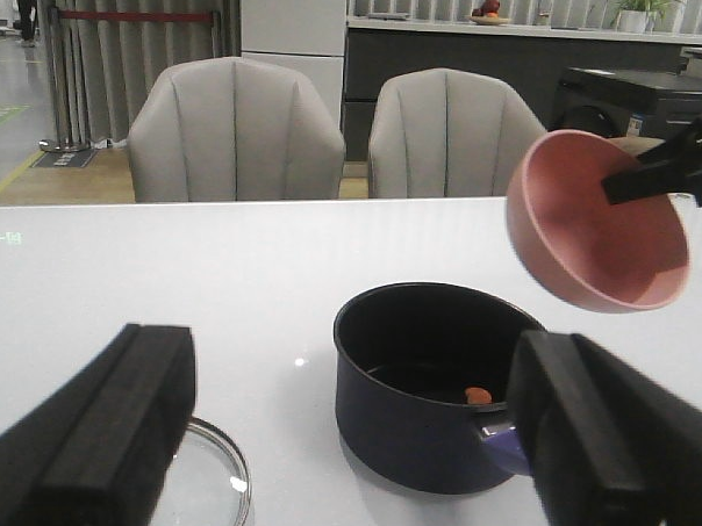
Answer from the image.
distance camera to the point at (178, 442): 0.099 m.
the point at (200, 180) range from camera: 1.354 m.
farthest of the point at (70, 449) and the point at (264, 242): The point at (264, 242).
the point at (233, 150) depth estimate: 1.378 m.
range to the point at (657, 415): 0.077 m.
